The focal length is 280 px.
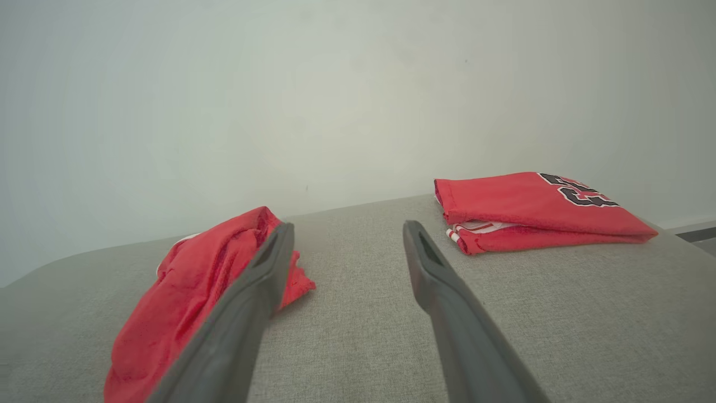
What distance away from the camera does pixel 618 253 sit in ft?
0.881

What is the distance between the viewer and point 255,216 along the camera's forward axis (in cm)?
32.8

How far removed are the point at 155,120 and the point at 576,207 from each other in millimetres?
770

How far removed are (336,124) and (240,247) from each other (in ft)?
1.338

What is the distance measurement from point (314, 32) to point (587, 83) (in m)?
0.561

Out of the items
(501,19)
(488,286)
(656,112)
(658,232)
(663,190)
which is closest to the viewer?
(488,286)

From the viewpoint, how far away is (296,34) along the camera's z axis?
0.519m

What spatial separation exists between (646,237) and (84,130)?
1000 millimetres

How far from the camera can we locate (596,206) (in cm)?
31.0

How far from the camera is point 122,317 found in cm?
29.7

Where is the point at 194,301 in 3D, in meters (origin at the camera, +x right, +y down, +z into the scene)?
(-0.132, 0.065, 0.217)

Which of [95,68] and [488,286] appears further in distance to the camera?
[95,68]

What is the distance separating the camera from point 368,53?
1.740ft

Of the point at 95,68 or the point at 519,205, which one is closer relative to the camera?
the point at 519,205

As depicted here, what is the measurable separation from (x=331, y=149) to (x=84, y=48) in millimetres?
546

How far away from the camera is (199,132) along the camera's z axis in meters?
0.590

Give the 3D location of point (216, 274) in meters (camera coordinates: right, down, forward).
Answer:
(-0.121, 0.045, 0.231)

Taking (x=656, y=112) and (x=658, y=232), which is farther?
(x=656, y=112)

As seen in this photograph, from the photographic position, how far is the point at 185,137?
594 mm

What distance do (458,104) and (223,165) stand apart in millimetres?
531

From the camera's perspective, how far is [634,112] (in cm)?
56.1

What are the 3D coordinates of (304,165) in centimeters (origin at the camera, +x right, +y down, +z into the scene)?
(-12.4, -12.6, 61.9)

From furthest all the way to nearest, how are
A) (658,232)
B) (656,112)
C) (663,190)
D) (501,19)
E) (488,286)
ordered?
(663,190), (656,112), (501,19), (658,232), (488,286)
